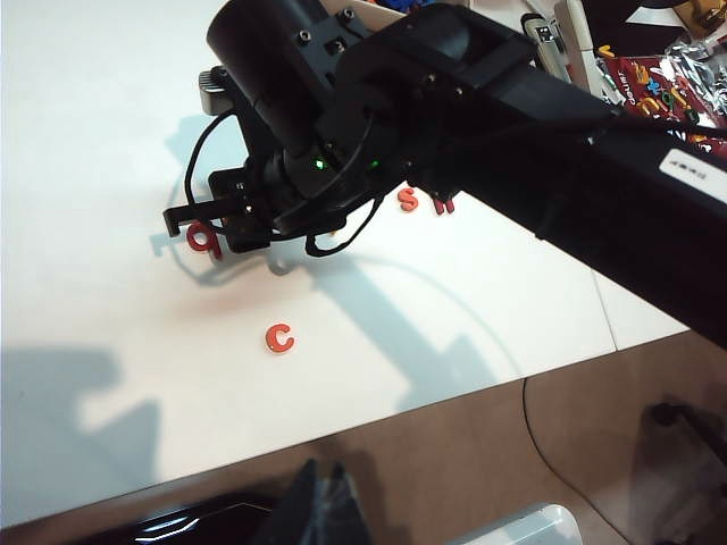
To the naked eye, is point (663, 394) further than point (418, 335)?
Yes

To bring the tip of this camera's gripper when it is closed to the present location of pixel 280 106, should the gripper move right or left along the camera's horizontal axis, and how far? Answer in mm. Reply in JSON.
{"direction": "left", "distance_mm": 38}

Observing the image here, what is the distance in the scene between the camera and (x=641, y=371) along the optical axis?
1.655 metres

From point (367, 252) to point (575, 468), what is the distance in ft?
4.110

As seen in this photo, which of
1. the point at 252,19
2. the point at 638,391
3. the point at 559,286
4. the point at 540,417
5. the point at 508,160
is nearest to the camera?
the point at 508,160

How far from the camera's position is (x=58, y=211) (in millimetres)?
394

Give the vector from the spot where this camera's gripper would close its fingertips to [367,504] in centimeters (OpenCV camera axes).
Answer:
(-0.4, 49.0, 109.0)

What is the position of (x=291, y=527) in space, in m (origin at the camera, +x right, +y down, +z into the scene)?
(-0.013, 0.039, 0.080)

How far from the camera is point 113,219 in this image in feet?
1.339

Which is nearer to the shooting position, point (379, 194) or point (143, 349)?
point (379, 194)

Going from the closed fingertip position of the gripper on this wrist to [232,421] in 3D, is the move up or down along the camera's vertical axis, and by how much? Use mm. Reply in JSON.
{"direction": "down", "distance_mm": 78}

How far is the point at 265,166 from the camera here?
1.111 ft

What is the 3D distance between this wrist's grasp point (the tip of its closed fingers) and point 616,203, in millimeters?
138

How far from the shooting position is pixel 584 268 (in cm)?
60.7

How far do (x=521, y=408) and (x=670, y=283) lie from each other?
134.1 centimetres

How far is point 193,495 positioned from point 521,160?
1.063 metres

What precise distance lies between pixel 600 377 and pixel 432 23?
1.580 meters

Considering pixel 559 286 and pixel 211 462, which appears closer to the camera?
pixel 211 462

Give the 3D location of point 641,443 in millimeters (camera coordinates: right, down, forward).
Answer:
(815, 516, 1579)

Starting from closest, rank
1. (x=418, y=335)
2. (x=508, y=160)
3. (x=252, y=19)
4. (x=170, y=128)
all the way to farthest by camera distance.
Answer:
1. (x=508, y=160)
2. (x=252, y=19)
3. (x=170, y=128)
4. (x=418, y=335)

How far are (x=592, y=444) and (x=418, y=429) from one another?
57.4 cm

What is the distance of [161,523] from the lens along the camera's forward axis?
0.986 m

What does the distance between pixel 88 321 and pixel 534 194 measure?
0.337 metres

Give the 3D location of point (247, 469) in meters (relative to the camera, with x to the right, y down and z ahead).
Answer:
(-0.267, 0.414, 1.095)

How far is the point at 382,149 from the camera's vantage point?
0.220m

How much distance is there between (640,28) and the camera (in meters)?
0.778

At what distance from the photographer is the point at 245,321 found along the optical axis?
43.0cm
